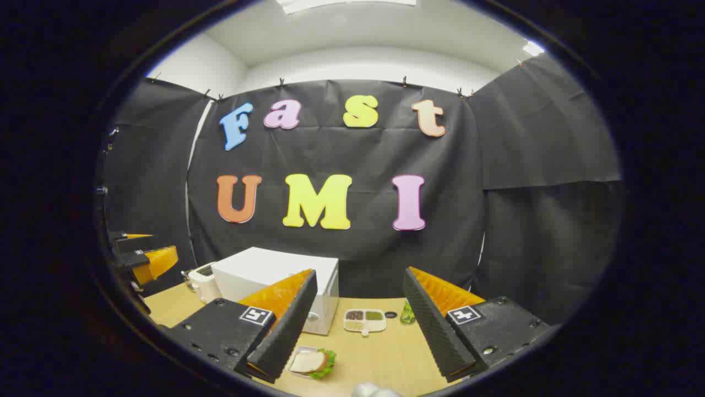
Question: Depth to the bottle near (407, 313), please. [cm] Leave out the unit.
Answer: 47.0

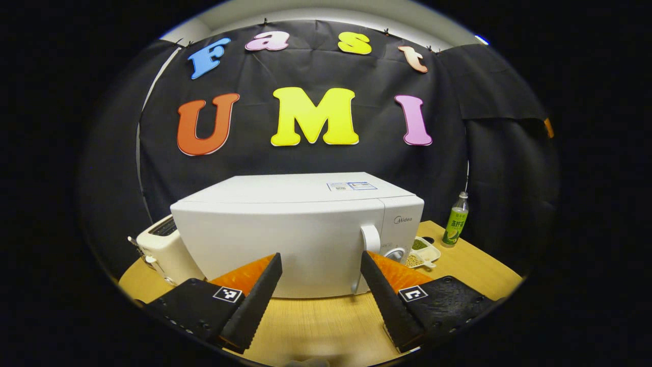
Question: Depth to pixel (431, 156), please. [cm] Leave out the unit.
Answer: 69.5

